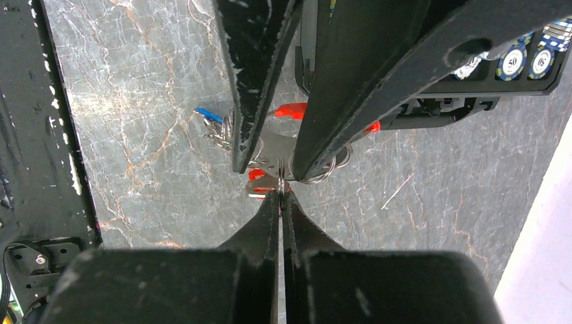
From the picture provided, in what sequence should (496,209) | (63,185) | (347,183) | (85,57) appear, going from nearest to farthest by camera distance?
(85,57), (63,185), (347,183), (496,209)

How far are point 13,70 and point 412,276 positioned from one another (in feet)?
1.120

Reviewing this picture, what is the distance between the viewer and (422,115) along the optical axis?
361 mm

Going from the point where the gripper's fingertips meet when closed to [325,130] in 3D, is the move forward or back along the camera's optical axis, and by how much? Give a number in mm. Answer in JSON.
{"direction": "back", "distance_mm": 52}

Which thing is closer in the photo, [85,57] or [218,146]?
[85,57]

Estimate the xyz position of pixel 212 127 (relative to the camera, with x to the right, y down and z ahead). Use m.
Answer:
(-0.076, -0.037, 0.308)

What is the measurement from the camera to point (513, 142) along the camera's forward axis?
45.9 cm

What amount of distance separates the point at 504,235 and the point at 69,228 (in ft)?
2.283

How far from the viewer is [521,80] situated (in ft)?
1.117

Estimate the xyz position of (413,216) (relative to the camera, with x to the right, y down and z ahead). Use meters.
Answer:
(0.204, 0.084, 0.458)

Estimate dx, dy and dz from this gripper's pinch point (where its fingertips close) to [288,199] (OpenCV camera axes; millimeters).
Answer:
(3, -1, -22)

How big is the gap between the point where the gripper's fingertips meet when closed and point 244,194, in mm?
216

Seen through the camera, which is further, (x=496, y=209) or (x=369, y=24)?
(x=496, y=209)

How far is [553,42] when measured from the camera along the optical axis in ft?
1.058

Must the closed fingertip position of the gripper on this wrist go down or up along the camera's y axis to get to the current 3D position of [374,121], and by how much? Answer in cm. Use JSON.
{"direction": "up", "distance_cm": 2.9}

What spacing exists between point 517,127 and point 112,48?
55.1 centimetres

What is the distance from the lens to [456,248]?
0.523 meters

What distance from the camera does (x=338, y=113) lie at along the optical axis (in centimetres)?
8.8

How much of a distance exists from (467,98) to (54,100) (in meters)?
0.436

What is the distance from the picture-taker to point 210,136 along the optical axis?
0.311 metres

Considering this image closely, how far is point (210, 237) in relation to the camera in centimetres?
36.9

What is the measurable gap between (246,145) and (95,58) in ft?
0.805

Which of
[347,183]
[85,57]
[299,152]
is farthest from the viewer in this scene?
[347,183]

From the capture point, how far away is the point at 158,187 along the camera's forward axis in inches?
12.81

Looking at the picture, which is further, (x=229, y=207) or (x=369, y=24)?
(x=229, y=207)

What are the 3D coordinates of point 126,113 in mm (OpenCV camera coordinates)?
(-157, -49, 288)

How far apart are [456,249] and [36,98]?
633 millimetres
